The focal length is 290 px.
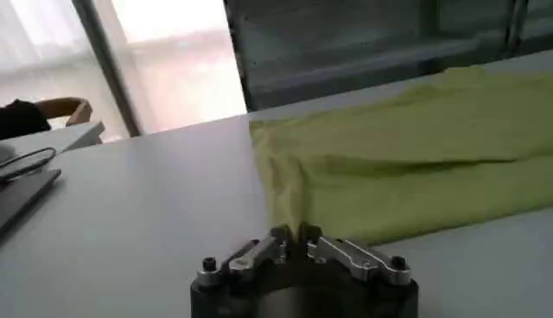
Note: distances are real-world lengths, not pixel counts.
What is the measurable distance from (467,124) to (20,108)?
1.754 meters

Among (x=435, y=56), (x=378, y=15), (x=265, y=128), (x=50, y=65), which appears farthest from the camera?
(x=50, y=65)

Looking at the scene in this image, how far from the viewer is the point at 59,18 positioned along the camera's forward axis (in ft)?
4.582

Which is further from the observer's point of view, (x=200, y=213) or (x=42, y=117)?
(x=42, y=117)

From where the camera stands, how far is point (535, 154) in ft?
0.868

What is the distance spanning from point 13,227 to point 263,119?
1.115 ft

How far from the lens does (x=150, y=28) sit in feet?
4.754

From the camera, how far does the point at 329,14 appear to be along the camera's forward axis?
1312 mm

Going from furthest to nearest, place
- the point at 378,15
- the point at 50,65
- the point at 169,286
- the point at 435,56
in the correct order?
the point at 50,65
the point at 378,15
the point at 435,56
the point at 169,286

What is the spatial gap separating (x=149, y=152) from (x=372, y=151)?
33.3 centimetres

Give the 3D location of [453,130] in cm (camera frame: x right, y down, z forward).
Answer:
(20.6, -3.7, 33.1)

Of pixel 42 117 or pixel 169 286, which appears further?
pixel 42 117

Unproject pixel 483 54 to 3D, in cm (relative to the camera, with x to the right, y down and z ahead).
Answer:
(80.9, -42.6, 111.0)

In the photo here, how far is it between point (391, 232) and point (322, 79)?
0.941 m

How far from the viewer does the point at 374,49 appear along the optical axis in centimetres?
123.0

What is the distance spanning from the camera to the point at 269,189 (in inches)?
11.05

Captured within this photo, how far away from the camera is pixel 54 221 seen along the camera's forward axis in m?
0.307

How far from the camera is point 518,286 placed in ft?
0.515

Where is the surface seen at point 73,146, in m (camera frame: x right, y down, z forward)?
(-0.407, -0.032, 0.562)

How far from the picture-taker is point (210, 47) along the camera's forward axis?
1.508 m

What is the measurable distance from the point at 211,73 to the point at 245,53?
0.315 m

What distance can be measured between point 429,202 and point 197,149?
31.2 centimetres
